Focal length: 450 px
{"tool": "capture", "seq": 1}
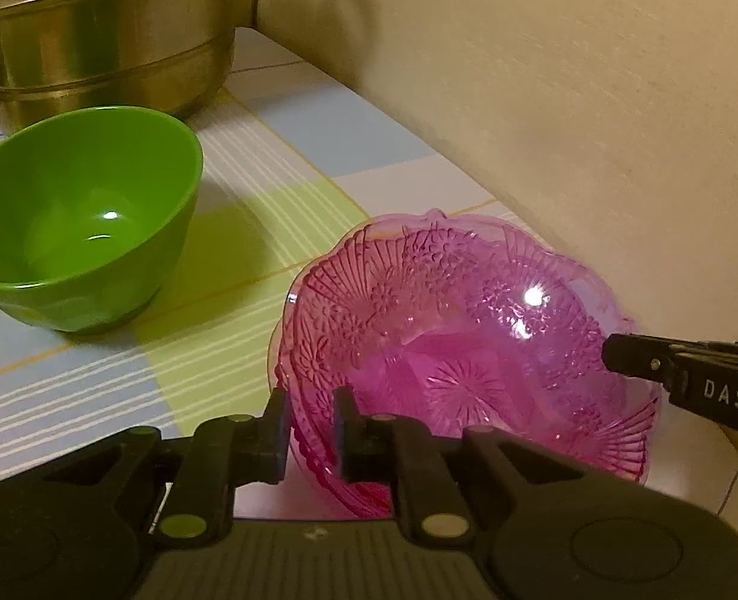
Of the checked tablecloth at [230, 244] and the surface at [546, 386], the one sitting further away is the checked tablecloth at [230, 244].
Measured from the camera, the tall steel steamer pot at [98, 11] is 21 centimeters away.
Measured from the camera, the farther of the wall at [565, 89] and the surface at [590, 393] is the wall at [565, 89].
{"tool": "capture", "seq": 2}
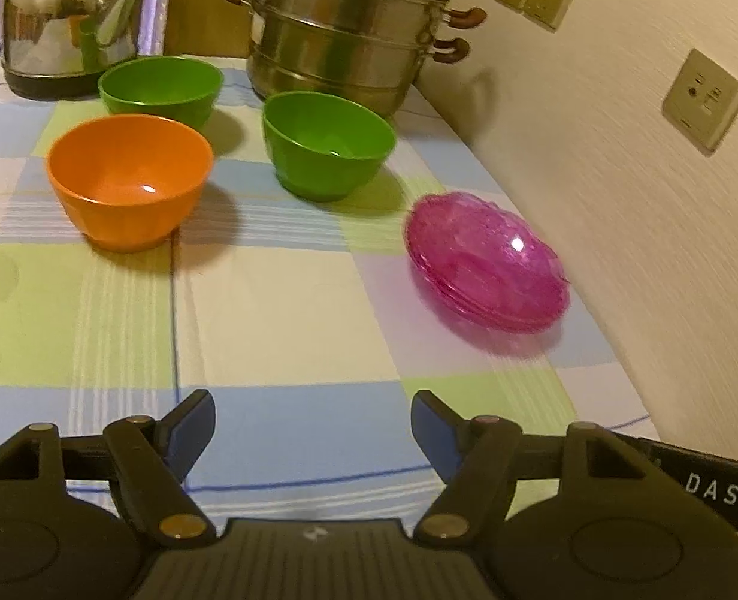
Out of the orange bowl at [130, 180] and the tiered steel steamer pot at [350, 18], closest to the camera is the orange bowl.
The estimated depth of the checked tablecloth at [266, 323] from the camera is 35 centimeters.
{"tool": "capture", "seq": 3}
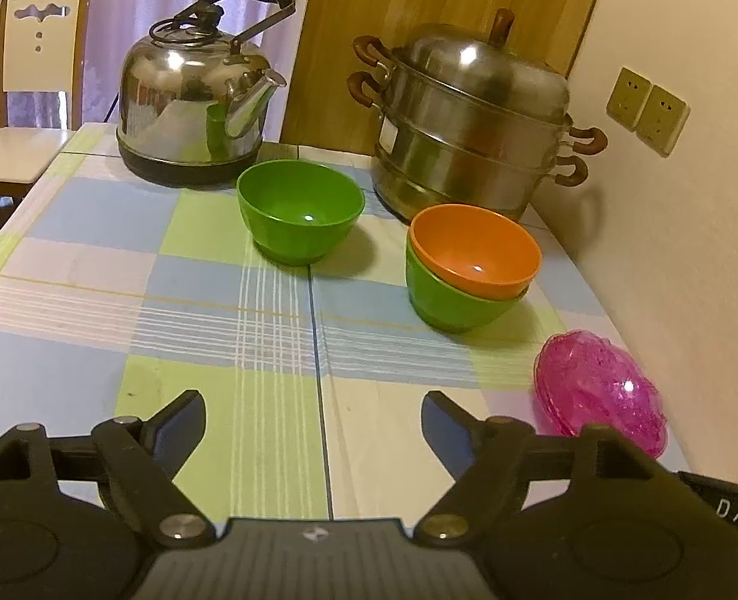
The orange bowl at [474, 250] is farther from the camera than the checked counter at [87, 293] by 15 centimeters.
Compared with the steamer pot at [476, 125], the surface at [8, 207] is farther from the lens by 63 centimeters.
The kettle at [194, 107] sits 50 centimeters from the camera.
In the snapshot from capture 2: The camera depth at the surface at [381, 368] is 35 centimeters.
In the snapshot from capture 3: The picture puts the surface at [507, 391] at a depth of 46 centimeters.
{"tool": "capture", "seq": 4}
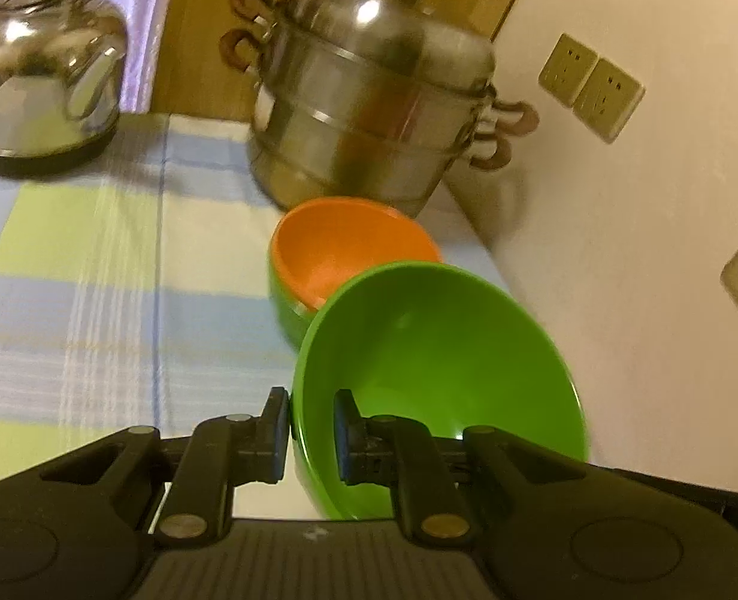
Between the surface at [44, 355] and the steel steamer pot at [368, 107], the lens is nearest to the surface at [44, 355].
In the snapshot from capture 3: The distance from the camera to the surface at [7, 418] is 26 centimeters.
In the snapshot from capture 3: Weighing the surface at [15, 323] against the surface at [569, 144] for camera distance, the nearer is the surface at [15, 323].
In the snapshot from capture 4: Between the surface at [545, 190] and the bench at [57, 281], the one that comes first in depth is the bench at [57, 281].
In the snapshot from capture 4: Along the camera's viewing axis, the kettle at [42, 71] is 32 centimeters out.
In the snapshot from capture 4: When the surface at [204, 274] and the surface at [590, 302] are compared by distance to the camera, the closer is the surface at [204, 274].
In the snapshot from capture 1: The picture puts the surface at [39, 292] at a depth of 14 centimeters.
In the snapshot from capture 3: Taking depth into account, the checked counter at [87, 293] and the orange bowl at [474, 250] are 44 centimeters apart.
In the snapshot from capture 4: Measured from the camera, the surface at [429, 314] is 22 centimeters away.
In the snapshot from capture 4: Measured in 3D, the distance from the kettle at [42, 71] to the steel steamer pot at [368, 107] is 34 centimeters.
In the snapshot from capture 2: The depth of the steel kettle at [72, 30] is 40 centimeters.
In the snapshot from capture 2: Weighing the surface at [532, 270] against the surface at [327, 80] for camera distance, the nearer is the surface at [532, 270].
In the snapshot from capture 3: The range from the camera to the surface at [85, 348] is 34 centimeters.
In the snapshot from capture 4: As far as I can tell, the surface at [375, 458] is 10 centimeters from the camera.
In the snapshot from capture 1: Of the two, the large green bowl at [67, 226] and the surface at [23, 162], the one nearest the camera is the surface at [23, 162].
